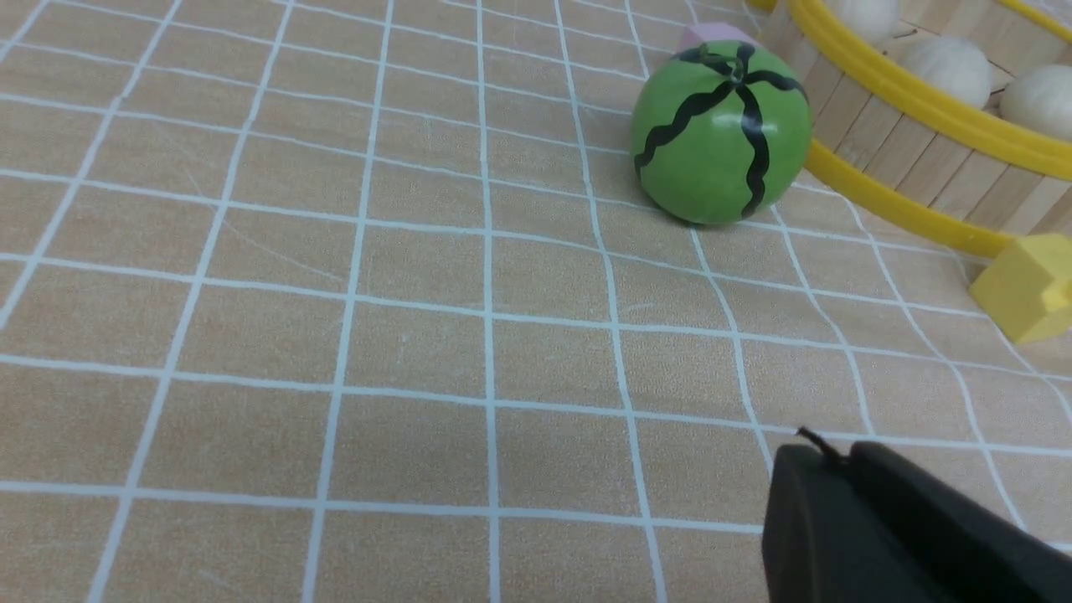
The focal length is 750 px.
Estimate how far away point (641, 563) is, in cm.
22.2
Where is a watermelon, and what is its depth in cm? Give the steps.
Pixel: (720, 128)
Edges: (634, 161), (808, 103)
Apparent span = √((808 - 634)² + (161 - 103)²) = 183 px
True span ≈ 7.2 cm
Depth = focal length × true span / apparent span = 750 × 7.2 / 183 = 29.5 cm
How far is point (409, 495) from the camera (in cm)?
21.8
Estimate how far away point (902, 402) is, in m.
0.297
